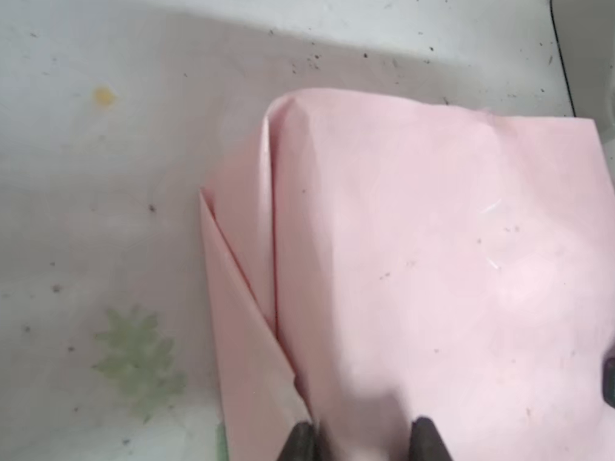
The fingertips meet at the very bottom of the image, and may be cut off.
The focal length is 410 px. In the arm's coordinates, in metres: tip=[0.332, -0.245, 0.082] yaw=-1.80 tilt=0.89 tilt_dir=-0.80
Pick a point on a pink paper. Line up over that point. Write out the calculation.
Pink paper: at (422, 274)
Spot straight below the gripper: (361, 450)
Error right in the picture ≈ 0.017 m
Error up in the picture ≈ 0.038 m
Picture right, in the arm's axes = (cos(yaw), sin(yaw)) = (cos(-1.80), sin(-1.80)) = (-0.227, -0.974)
Picture up, in the arm's axes = (-sin(yaw), cos(yaw)) = (0.974, -0.227)
Move = error right · picture right + error up · picture up = 0.017 · (-0.227, -0.974) + 0.038 · (0.974, -0.227) = (0.033, -0.025) m
New position = tip + move = (0.332, -0.245) + (0.033, -0.025) = (0.365, -0.270) m
Length of the move = √(0.033² + (-0.025)²) = 0.041 m
Already lined up (within 0.02 m)? 0.041 ≥ 0.02, so no
